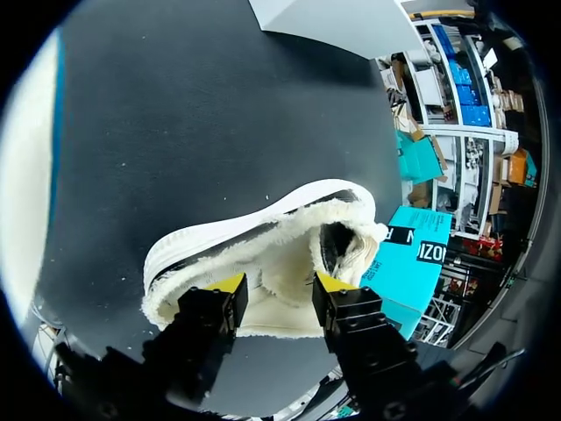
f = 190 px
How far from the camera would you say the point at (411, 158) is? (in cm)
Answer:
About 133.4 cm.
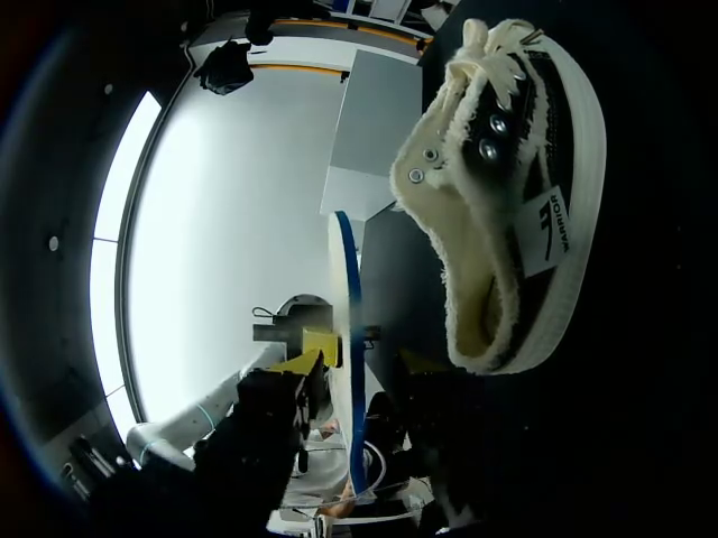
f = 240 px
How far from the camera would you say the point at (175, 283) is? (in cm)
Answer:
About 129.3 cm.
